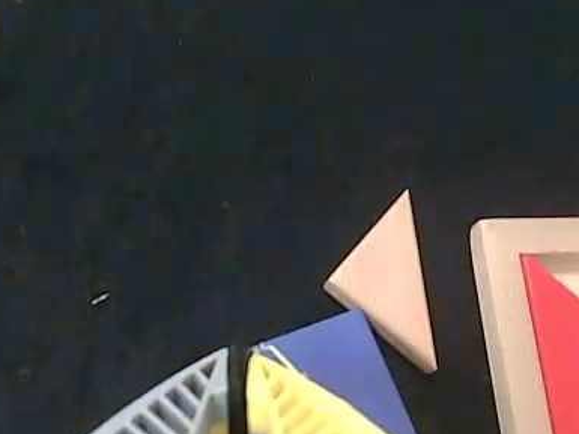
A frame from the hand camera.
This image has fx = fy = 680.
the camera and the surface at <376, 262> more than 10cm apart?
Yep.
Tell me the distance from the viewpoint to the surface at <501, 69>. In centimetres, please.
21.4cm.
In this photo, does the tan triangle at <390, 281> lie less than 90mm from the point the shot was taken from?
Nope.
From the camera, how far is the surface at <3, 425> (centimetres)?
15.4cm.
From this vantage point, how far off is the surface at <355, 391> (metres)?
0.161m.
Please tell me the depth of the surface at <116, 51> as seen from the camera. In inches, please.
7.8in.
